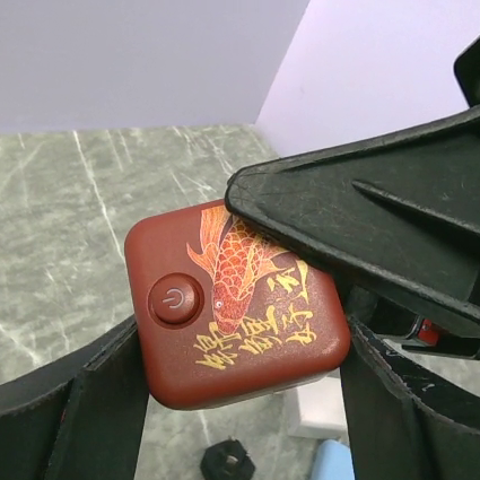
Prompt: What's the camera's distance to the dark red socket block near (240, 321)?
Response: It's 11.9 cm away.

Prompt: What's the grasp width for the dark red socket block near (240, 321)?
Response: Something like 5.4 cm.

